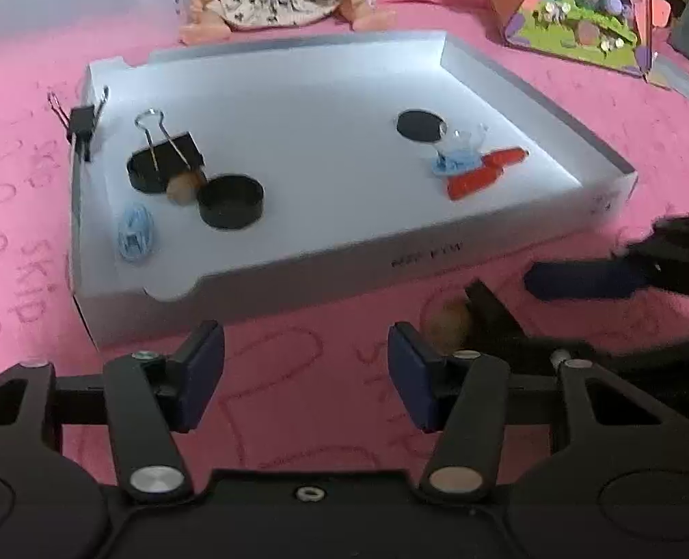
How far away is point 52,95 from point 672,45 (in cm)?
81.5

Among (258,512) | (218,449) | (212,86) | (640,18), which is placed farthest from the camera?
(640,18)

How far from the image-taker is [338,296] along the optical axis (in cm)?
22.5

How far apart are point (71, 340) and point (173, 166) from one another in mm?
103

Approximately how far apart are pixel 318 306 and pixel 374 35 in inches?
10.42

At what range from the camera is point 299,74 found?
36.8 cm

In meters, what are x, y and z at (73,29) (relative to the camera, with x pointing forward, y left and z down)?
(0.402, 0.264, -0.238)

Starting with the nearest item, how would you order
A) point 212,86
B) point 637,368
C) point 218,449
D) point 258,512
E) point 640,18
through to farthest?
1. point 258,512
2. point 637,368
3. point 218,449
4. point 212,86
5. point 640,18

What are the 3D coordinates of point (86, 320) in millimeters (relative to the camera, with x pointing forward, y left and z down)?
(179, 99, 18)

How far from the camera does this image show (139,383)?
0.087m

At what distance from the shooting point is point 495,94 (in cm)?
36.9

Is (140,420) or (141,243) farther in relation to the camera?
(141,243)

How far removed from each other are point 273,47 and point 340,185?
0.153 metres

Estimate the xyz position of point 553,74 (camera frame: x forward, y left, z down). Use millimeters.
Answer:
(448, -212, -197)

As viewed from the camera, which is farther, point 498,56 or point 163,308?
point 498,56

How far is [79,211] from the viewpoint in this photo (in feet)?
0.697

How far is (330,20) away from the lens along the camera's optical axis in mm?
489

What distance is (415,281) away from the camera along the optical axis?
9.41 inches

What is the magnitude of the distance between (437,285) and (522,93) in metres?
0.193

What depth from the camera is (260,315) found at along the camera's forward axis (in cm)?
21.4

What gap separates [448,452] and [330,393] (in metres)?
0.128

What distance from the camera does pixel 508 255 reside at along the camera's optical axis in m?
0.258

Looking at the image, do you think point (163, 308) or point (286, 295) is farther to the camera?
point (286, 295)
